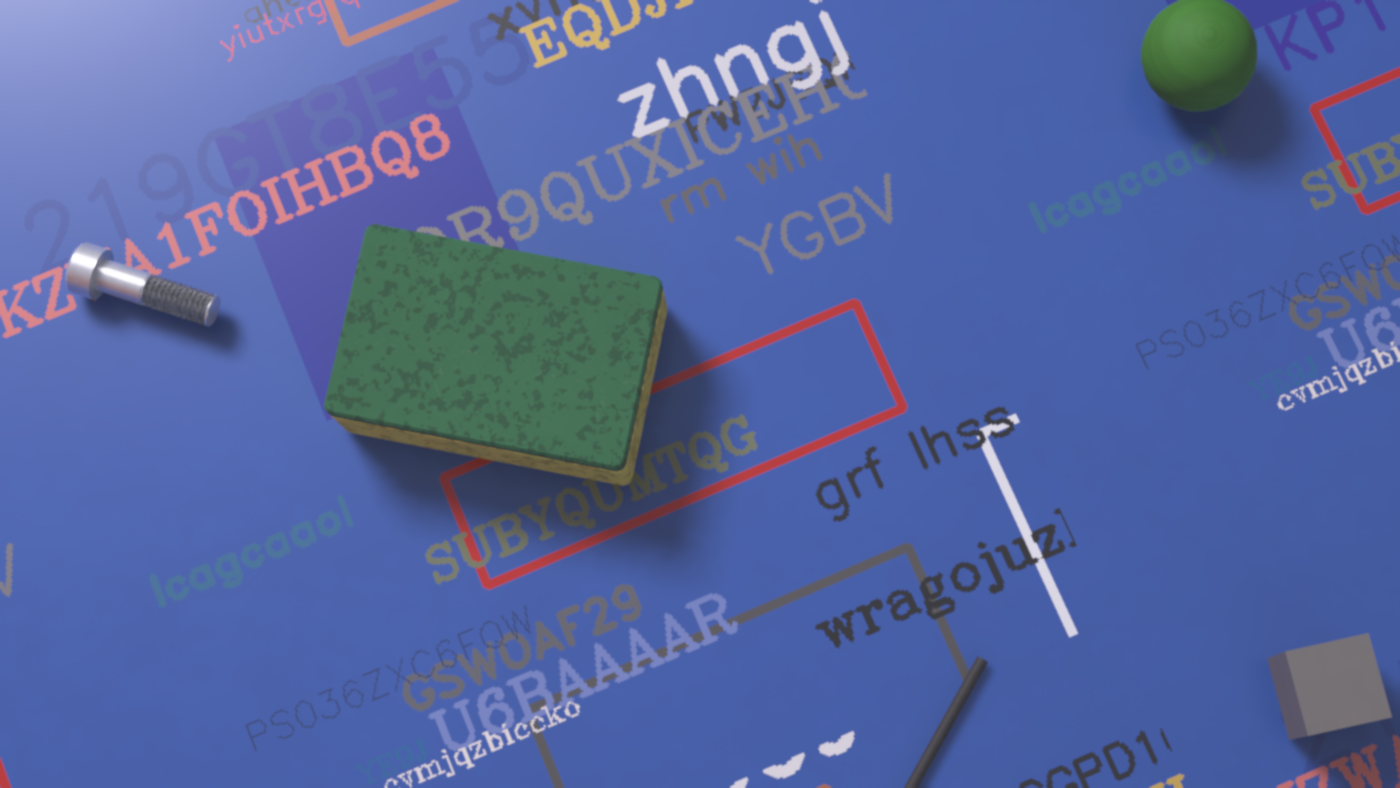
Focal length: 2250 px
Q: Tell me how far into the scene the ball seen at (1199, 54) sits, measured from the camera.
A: Approx. 76.5 centimeters.
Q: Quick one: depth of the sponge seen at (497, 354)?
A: Approx. 75.4 centimeters.
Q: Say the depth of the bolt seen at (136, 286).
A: Approx. 78.6 centimeters.
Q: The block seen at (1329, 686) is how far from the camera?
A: Approx. 73.2 centimeters.
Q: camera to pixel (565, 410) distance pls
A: Approx. 75.0 centimeters.
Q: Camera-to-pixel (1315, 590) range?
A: Approx. 76.6 centimeters.
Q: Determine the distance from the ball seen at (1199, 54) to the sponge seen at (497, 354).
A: Approx. 25.9 centimeters.
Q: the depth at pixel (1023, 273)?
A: Approx. 79.1 centimeters.
